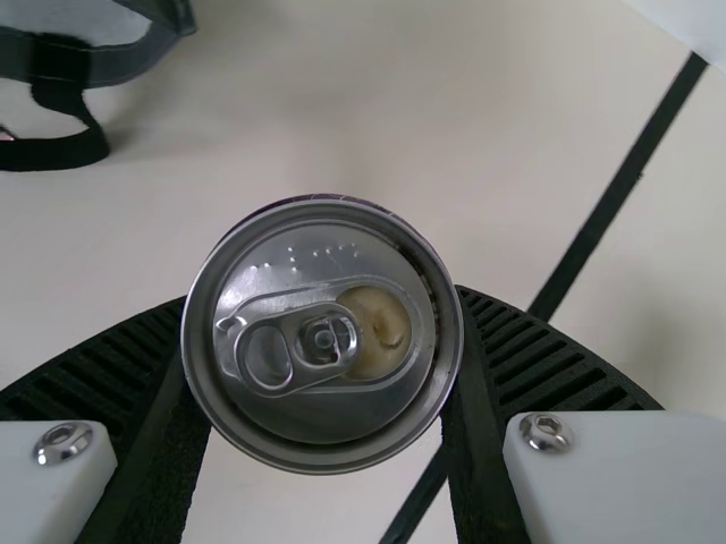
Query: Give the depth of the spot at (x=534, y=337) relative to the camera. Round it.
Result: Looks like 9cm.
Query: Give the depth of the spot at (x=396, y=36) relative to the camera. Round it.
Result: Looks like 35cm.
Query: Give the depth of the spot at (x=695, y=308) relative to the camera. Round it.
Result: Looks like 35cm.
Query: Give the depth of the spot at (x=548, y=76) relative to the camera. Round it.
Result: Looks like 36cm.
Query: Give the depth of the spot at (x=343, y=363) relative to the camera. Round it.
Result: Looks like 8cm.
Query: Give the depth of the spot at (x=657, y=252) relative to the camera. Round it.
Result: Looks like 35cm.
